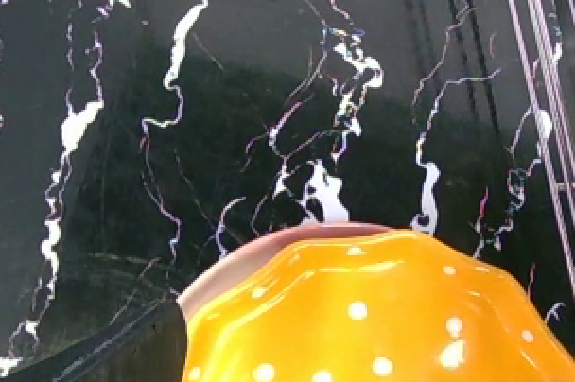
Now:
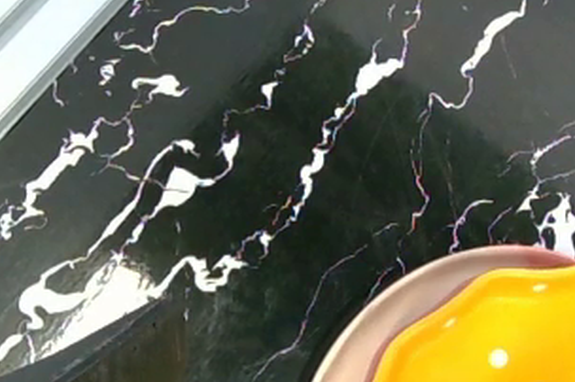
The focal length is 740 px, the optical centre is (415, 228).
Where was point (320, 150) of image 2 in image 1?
[52, 220]
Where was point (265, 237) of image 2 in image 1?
[30, 325]
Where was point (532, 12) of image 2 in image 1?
out of view
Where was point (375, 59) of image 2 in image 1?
[73, 110]
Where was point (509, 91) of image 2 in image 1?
[222, 84]
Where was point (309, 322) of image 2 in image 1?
out of view
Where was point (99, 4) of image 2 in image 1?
out of view
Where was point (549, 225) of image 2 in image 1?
[311, 196]
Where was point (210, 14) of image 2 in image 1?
out of view
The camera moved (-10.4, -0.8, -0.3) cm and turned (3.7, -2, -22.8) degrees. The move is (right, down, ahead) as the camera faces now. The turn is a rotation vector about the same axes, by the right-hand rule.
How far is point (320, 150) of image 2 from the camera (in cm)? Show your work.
Match in image 1: (52, 220)
Lens distortion: small
Without the rotation = (52, 220) rotated by (-3.7, 2, 22.8) degrees = (106, 134)
Shift in x = 106 - 320 = -214 px
Pixels from centre = 106 - 415 = -309 px
Depth = (focal length * move right - pixels from centre * move ahead) / shift = (740 * (-10.4) - (-309) * (-0.3)) / (-214) = (-7696 - 92.7) / (-214) = -7788.7 / (-214) = 36.4 cm
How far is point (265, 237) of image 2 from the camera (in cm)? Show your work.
Match in image 1: (30, 325)
Lens distortion: small
Without the rotation = (30, 325) rotated by (-3.7, 2, 22.8) degrees = (44, 220)
Shift in x = 44 - 265 = -221 px
Pixels from centre = 44 - 415 = -371 px
Depth = (focal length * move right - pixels from centre * move ahead) / shift = (740 * (-10.4) - (-371) * (-0.3)) / (-221) = (-7696 - 111.3) / (-221) = -7807.3 / (-221) = 35.3 cm
